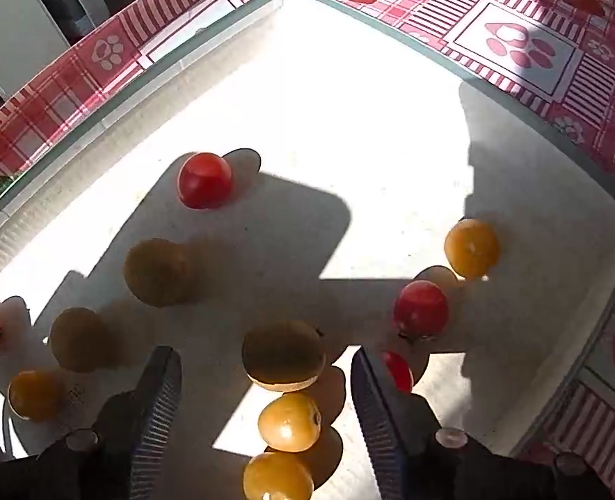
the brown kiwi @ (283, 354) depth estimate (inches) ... 5
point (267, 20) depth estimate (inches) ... 8
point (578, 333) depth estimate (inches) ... 5
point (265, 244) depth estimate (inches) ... 7
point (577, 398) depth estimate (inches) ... 5
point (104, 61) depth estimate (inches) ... 7
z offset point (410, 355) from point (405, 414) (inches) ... 2
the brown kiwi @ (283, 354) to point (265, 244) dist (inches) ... 2
